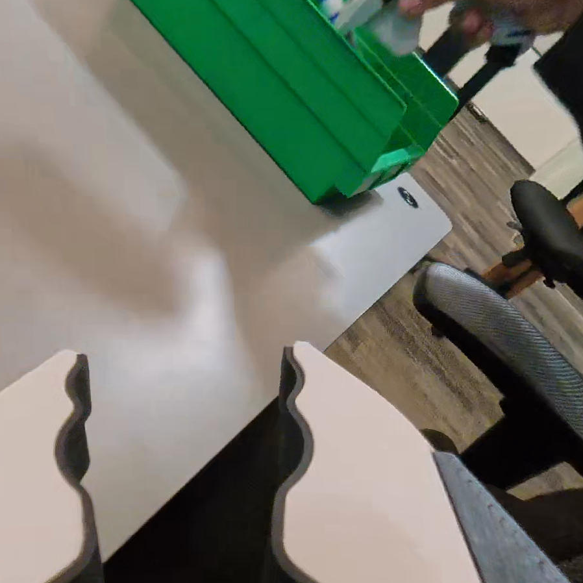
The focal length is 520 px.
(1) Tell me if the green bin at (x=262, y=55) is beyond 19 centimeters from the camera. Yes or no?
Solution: Yes
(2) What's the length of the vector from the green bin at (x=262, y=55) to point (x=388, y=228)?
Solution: Approximately 20.7 centimeters
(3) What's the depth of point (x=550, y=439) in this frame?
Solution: Approximately 41.7 centimeters
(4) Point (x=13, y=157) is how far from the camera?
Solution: Approximately 27.1 centimeters
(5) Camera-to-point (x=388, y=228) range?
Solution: Approximately 57.9 centimeters
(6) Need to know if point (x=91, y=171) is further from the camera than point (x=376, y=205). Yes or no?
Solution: No
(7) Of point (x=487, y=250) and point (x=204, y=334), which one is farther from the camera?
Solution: Point (x=487, y=250)
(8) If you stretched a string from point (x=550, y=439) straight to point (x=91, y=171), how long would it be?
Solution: Approximately 37.2 centimeters
